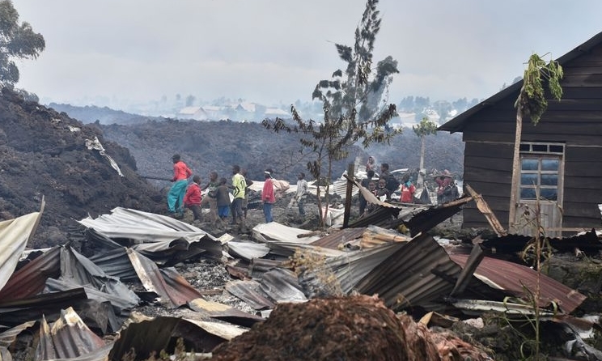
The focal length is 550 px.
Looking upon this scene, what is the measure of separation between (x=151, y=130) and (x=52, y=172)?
60.8 ft

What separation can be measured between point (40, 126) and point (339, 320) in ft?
62.5

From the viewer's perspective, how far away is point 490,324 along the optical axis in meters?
4.81

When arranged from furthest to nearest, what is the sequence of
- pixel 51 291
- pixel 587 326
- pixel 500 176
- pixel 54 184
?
1. pixel 54 184
2. pixel 500 176
3. pixel 51 291
4. pixel 587 326

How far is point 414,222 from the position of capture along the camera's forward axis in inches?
305

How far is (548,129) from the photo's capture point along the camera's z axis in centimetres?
1158

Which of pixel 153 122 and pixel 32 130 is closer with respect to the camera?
pixel 32 130

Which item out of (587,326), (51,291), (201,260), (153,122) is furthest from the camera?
(153,122)

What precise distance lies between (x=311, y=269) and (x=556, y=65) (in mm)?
6566

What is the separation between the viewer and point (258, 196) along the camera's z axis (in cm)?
1958

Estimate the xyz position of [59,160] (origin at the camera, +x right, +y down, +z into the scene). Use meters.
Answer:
(-7.42, -0.62, 17.19)

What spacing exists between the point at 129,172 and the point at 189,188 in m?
7.21

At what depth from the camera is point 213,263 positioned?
8895 millimetres

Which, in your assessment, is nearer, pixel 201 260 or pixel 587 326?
pixel 587 326

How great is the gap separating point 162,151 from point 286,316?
104 feet

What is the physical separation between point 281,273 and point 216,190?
736 cm

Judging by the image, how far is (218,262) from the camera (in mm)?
8898

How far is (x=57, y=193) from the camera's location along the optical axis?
15610 mm

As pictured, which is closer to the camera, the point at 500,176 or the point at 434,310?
the point at 434,310

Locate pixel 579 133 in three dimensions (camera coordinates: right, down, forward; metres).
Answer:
(5.97, -0.99, 11.37)

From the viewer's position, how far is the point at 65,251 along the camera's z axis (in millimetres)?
6841

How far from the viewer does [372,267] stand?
17.6 ft

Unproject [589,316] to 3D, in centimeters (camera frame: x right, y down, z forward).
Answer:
(272, 128, 505)
